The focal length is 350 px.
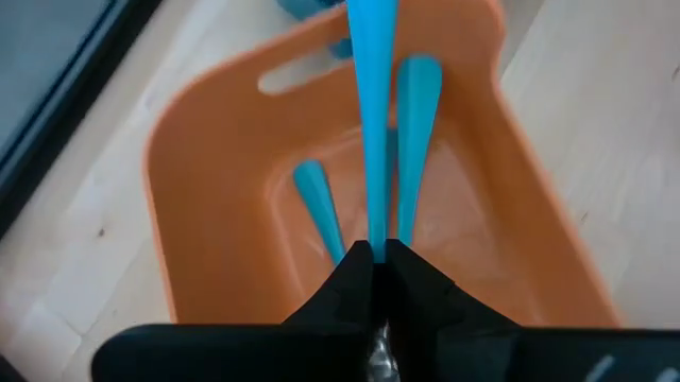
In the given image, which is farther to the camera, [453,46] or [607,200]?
[607,200]

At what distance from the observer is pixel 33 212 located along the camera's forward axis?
9.35 inches

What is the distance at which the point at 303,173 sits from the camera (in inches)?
7.74

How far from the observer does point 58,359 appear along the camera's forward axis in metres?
0.21

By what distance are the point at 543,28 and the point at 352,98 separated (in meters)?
0.12

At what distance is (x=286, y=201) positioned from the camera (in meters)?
0.20

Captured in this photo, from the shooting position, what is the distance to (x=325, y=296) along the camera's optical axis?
0.07m

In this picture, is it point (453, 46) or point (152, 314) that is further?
point (152, 314)

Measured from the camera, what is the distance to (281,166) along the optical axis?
0.645ft

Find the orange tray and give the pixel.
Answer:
[213, 138]

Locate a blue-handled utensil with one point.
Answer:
[373,96]

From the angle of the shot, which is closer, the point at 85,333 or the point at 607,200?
the point at 607,200

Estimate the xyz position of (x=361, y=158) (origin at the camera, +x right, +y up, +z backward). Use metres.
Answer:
(0.011, 0.020, -0.196)

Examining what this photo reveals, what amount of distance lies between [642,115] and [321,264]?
0.18 meters

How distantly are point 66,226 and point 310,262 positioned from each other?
0.17 m

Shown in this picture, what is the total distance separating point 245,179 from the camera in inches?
7.14

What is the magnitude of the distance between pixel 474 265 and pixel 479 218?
0.081 ft

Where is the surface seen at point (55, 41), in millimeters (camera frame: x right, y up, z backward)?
(-219, 116, -259)

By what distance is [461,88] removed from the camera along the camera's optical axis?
15.8 cm
